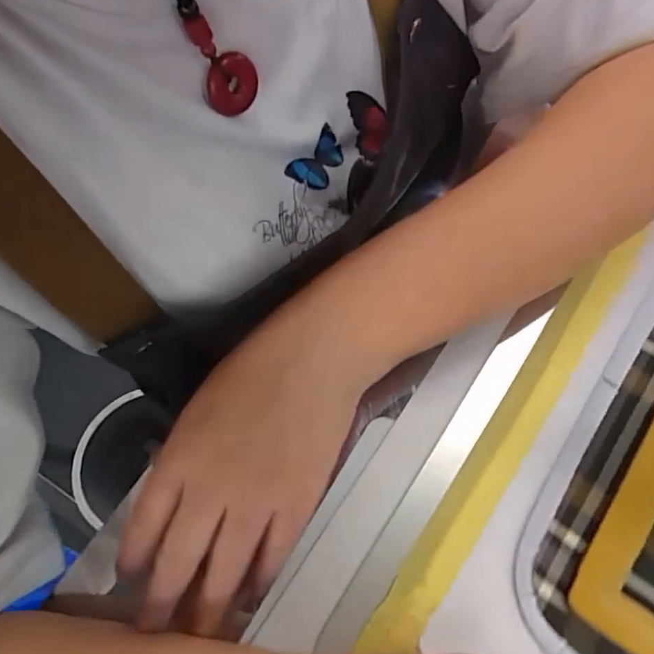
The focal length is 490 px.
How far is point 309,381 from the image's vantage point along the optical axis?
0.211 meters

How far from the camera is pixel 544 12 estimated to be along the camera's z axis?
0.221m

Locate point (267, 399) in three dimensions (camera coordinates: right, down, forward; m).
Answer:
(-0.025, 0.031, 0.209)

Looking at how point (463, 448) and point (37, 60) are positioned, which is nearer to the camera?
point (37, 60)

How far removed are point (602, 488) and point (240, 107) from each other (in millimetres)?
252

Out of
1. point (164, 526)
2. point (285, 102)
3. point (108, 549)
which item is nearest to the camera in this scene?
point (164, 526)

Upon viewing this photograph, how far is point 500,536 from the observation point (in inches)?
9.49

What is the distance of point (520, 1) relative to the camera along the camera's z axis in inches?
8.85

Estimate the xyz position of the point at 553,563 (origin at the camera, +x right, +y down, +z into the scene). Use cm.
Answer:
(11.1, 11.6, 23.5)

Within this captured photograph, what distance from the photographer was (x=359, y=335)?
0.222m

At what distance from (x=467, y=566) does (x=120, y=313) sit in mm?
204

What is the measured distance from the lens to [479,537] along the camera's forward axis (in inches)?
9.54

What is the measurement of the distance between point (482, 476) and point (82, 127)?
0.766ft

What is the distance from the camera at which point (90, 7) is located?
0.549 ft

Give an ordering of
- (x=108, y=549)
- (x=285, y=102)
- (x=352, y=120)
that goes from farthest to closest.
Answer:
(x=108, y=549)
(x=352, y=120)
(x=285, y=102)

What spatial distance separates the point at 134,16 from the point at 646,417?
292 millimetres

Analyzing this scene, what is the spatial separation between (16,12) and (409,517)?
255mm

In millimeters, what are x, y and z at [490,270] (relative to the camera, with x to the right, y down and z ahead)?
(75, -26, 225)

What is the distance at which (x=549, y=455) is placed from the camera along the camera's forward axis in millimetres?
251

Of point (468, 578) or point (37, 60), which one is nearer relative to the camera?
point (37, 60)

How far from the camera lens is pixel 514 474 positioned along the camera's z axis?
0.818ft

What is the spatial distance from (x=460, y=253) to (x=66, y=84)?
6.47 inches

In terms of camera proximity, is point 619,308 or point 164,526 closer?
point 164,526
